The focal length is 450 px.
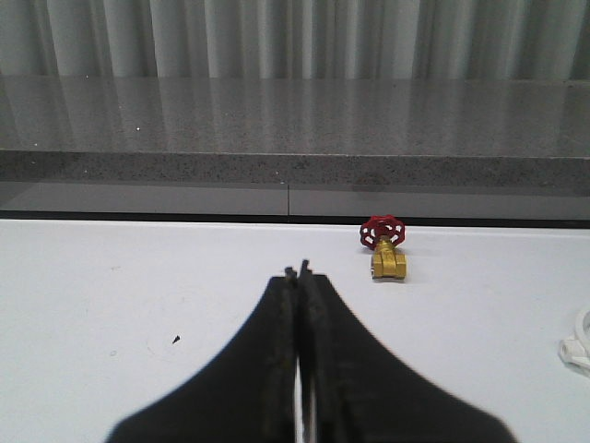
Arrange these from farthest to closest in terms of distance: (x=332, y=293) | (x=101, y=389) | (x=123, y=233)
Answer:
(x=123, y=233), (x=101, y=389), (x=332, y=293)

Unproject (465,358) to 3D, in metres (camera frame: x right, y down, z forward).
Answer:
(0.139, 0.129, 0.374)

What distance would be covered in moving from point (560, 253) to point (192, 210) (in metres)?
0.460

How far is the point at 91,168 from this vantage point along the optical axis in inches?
23.58

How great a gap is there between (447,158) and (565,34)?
0.736 metres

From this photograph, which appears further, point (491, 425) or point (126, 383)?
point (126, 383)

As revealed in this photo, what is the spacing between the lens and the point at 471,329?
16.07 inches

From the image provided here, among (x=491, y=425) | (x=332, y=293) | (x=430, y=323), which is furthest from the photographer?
(x=430, y=323)

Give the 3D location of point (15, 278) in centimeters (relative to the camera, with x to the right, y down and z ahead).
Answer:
(-30.0, 8.2, 48.7)

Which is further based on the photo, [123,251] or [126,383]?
[123,251]

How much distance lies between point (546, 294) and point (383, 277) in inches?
6.25

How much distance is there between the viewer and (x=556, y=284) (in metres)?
0.470

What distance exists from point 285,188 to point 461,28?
0.724 m

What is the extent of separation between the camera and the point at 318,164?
578mm

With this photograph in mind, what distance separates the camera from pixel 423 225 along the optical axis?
1.984ft

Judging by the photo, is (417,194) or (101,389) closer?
(101,389)

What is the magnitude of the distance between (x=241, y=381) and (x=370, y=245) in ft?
1.538

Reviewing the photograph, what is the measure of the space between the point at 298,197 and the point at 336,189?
0.172 feet

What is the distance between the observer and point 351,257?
52.5 cm

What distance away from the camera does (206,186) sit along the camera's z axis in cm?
60.2

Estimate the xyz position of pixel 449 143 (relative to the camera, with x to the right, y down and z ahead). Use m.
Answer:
(0.205, -0.077, 0.607)

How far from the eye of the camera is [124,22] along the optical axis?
1.092 metres

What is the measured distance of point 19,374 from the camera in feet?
1.183
